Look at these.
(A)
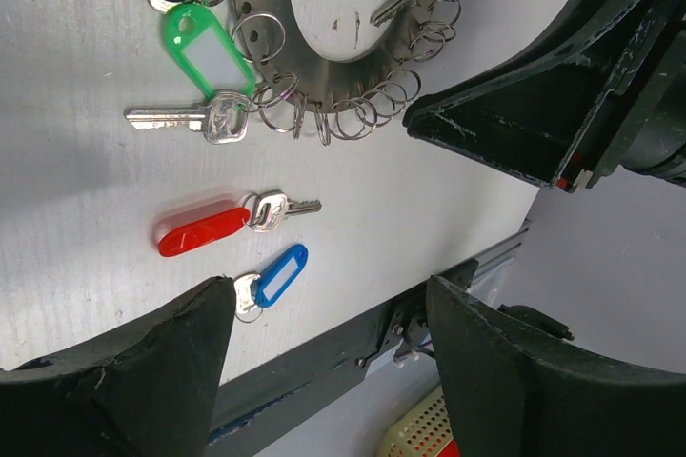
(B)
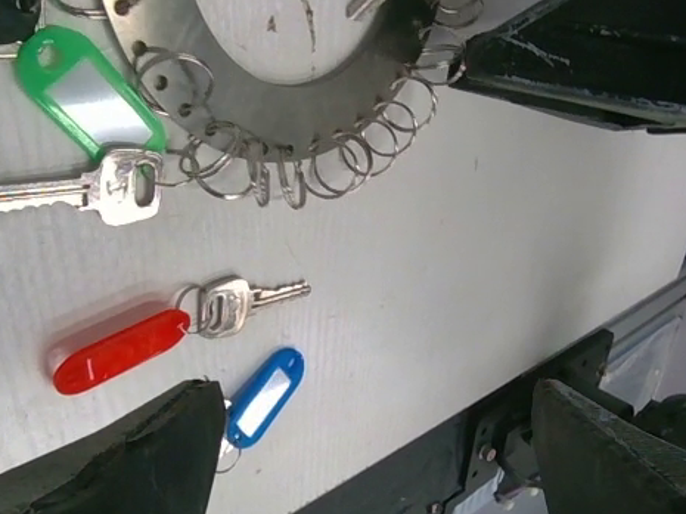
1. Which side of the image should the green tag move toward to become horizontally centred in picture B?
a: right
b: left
a
